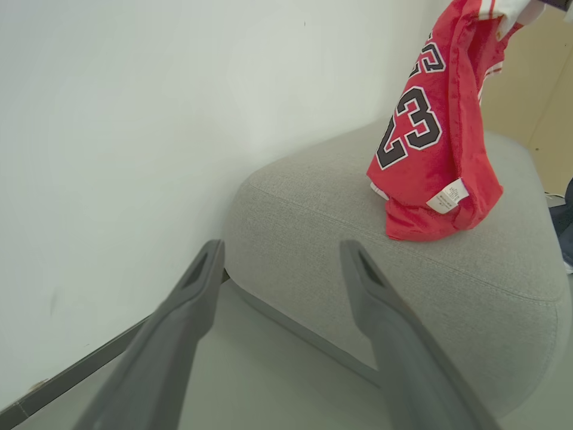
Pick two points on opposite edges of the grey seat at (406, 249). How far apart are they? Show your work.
True size ≈ 50.4 cm
Opposite edges: (234, 201), (569, 295)
Apparent size = sqrt((569 - 234)^2 + (295 - 201)^2) = 348 px
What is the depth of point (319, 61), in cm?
69.7
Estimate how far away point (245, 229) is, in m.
0.524
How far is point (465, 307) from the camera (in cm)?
35.7
